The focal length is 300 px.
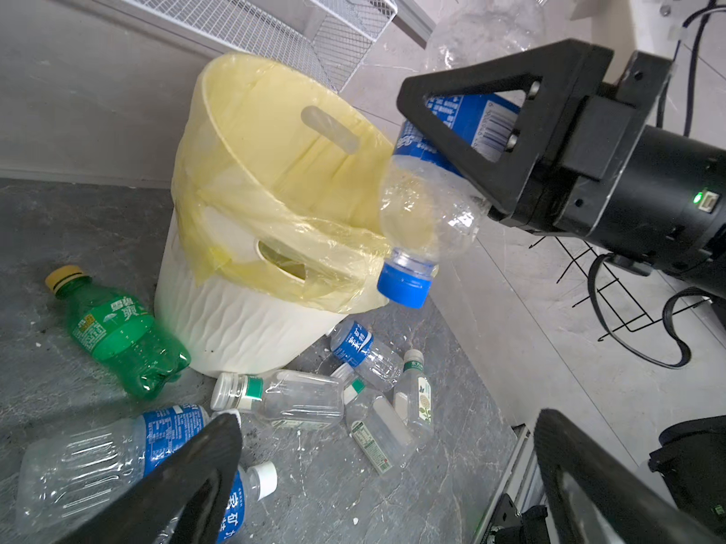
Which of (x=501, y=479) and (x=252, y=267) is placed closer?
(x=252, y=267)

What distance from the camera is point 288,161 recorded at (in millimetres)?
447

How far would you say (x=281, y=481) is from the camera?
403 millimetres

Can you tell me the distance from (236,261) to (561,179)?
235 mm

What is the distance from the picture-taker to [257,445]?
1.343 feet

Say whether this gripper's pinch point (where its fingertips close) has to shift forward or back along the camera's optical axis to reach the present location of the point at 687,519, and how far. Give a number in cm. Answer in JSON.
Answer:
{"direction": "back", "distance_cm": 4.3}

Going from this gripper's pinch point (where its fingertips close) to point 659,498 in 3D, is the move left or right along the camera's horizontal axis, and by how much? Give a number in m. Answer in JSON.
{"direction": "right", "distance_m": 0.051}

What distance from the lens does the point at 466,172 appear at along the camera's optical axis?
0.445 ft

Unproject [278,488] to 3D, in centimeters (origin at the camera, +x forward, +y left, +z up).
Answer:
(39.8, 10.1, -24.8)

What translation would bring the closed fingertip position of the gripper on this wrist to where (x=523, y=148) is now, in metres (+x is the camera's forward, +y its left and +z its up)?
(0.026, -0.061, 0.096)

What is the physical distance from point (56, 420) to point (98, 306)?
0.103 m

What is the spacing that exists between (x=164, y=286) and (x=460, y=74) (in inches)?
14.54

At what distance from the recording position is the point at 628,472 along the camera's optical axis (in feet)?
0.207

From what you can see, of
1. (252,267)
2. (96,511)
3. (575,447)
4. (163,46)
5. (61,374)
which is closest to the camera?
(575,447)

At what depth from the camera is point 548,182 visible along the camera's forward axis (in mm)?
126

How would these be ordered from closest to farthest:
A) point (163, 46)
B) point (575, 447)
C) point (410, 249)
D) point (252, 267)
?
1. point (575, 447)
2. point (410, 249)
3. point (252, 267)
4. point (163, 46)

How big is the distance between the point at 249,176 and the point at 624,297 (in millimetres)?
725

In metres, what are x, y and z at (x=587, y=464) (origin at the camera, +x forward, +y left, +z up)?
(0.069, -0.053, -0.042)

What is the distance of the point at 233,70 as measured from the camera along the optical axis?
300 mm

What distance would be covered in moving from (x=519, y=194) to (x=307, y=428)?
0.420 metres

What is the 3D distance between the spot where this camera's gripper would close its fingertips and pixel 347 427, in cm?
43.5

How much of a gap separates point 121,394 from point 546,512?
1.940ft

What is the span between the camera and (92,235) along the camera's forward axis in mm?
433

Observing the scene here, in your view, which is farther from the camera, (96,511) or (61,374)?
(61,374)

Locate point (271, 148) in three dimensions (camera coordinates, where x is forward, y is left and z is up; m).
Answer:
(0.419, 0.122, 0.158)

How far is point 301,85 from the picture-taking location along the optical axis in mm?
373

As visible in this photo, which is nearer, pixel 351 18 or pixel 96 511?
pixel 96 511
